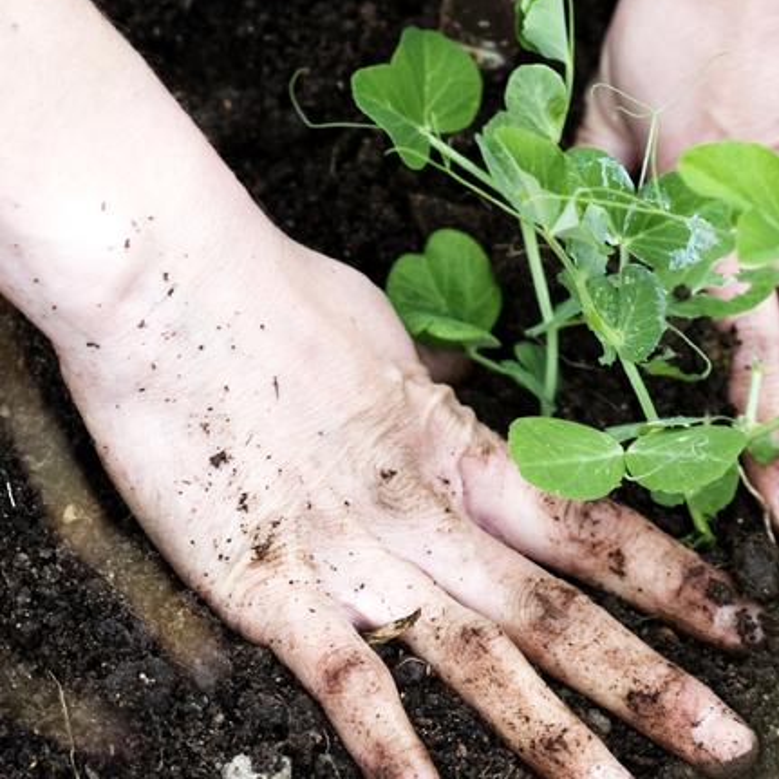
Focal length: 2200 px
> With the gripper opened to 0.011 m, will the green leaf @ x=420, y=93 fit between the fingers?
no
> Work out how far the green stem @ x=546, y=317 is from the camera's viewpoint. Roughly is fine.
I'd estimate 0.47 m.
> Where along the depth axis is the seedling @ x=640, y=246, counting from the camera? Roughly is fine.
0.44 m.
